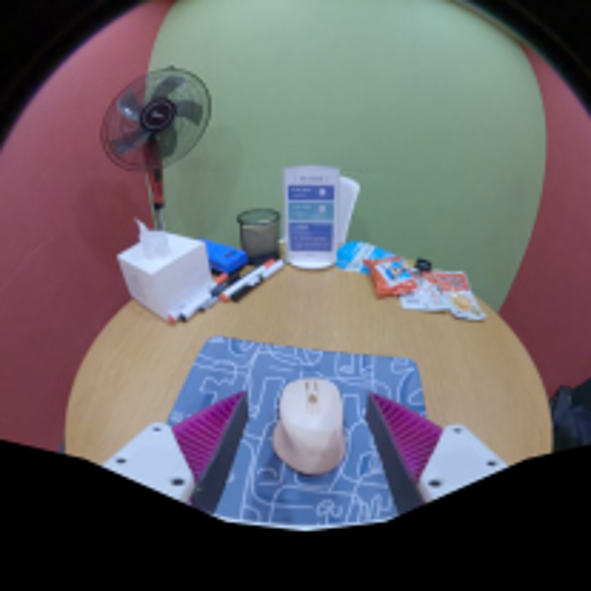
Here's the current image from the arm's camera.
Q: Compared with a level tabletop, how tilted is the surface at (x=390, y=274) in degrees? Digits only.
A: 10
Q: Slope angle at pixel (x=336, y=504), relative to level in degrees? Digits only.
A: 0
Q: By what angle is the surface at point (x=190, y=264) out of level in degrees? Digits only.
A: 86
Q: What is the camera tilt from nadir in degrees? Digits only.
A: 53
